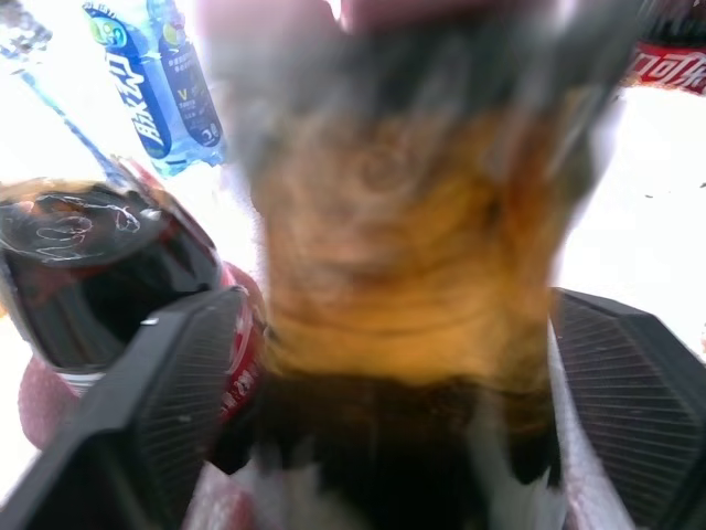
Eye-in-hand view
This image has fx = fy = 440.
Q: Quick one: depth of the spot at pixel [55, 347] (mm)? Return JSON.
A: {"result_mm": 100}
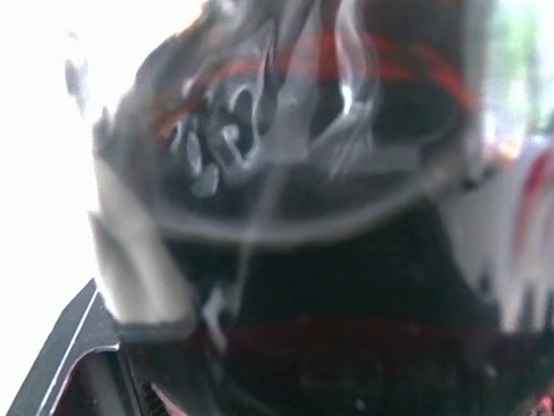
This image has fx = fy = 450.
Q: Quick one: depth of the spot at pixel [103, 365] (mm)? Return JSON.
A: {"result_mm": 62}
